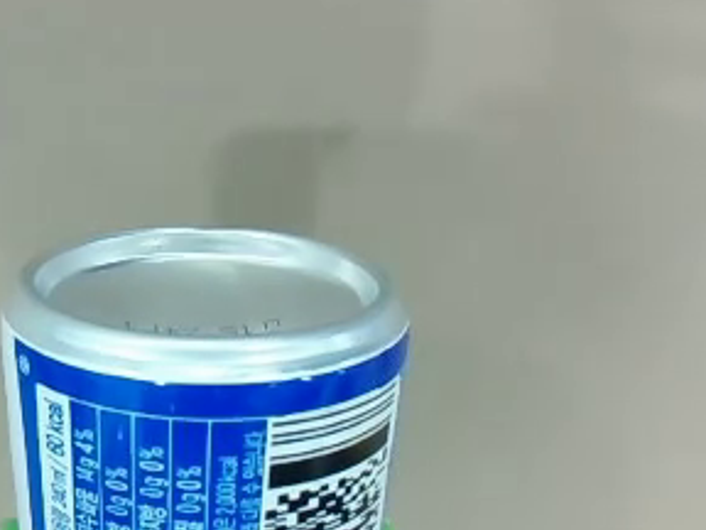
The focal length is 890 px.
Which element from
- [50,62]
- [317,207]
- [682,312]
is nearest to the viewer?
[50,62]

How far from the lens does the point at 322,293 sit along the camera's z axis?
4.51 inches

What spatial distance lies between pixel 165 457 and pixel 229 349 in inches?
0.53

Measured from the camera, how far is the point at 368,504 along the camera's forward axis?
0.105m

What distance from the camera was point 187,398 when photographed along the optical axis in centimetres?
8.9

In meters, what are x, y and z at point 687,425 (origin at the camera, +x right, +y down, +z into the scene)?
(0.095, 0.042, 0.235)

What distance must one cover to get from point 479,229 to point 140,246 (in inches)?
4.12

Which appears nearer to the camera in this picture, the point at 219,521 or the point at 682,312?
the point at 219,521

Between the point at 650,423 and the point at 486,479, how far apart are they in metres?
0.049

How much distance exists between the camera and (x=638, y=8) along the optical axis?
0.204 meters

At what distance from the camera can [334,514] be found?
0.100m

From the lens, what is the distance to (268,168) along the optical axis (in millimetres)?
192

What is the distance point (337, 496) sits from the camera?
100 millimetres

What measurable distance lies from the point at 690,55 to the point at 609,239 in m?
0.051

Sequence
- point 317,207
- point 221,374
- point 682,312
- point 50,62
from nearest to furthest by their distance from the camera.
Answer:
point 221,374 → point 50,62 → point 317,207 → point 682,312

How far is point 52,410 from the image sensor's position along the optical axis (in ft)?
0.304

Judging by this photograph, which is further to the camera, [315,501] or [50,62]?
[50,62]

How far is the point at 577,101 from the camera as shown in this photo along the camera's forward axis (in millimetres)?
205

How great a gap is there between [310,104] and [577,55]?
6.5cm

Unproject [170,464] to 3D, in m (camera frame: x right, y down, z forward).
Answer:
(-0.019, 0.021, 0.091)

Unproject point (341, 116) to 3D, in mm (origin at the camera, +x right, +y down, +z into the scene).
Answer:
(-2, -33, 194)

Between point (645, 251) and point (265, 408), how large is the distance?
0.504 ft

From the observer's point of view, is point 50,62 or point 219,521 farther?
point 50,62
